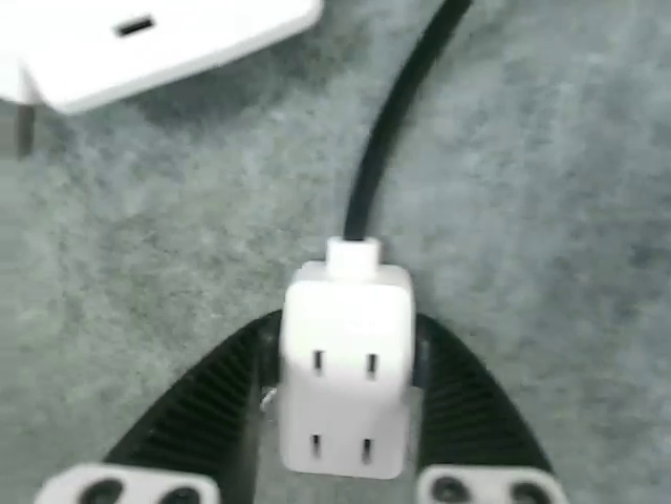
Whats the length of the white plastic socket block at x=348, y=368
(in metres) 0.058m
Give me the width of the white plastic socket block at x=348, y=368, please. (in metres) 0.030m
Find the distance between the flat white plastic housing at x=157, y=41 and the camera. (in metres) 0.076m
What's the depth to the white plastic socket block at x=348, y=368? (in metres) 0.108m
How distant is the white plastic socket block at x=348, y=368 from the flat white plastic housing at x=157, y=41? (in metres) 0.075m
